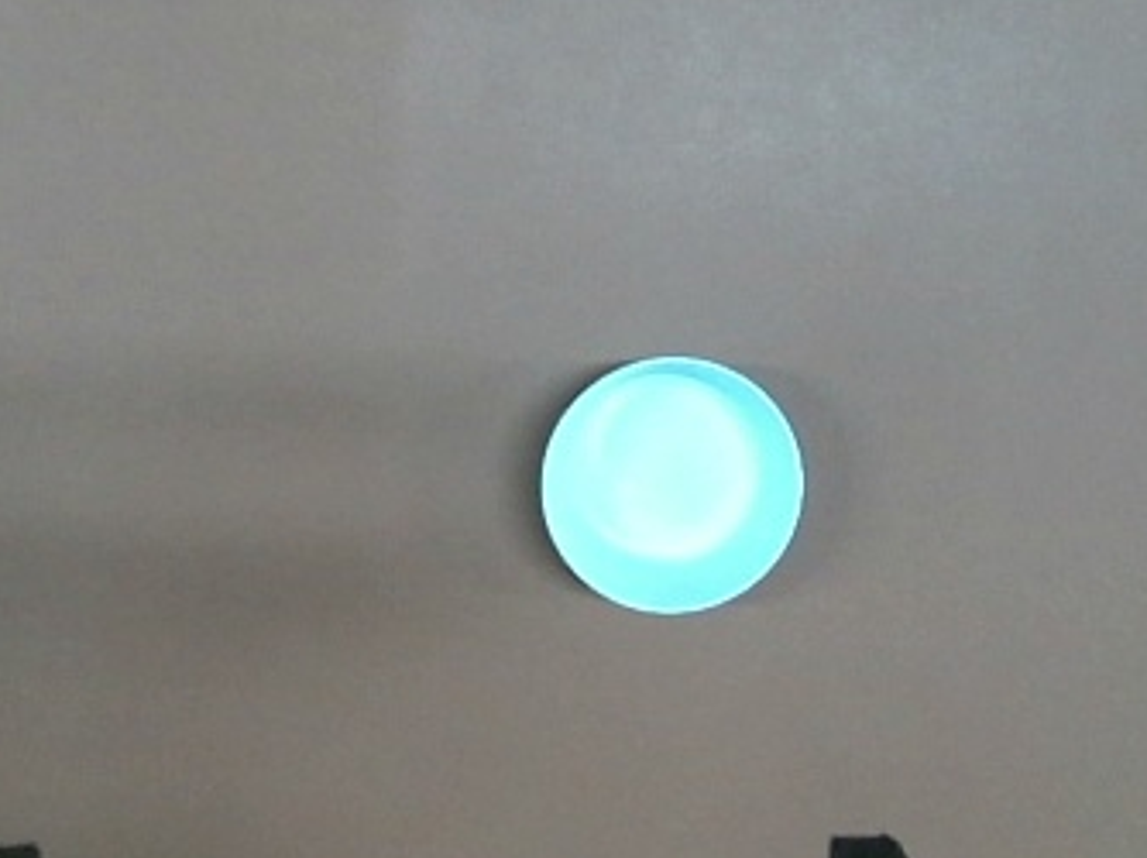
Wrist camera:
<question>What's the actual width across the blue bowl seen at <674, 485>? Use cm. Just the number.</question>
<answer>12.5</answer>
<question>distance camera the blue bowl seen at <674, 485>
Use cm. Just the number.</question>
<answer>64.3</answer>
